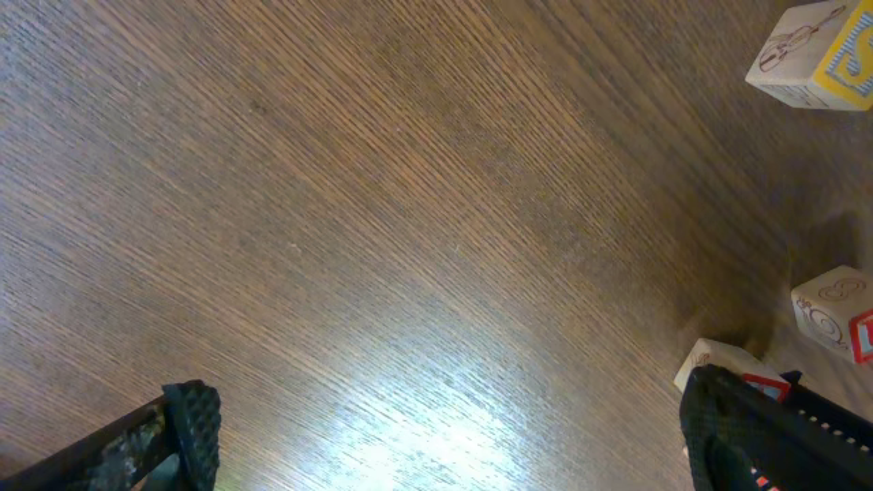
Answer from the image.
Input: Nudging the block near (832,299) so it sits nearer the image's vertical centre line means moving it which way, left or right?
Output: left
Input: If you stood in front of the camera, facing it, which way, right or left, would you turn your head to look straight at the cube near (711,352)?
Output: left
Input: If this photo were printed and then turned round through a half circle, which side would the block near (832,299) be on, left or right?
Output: left
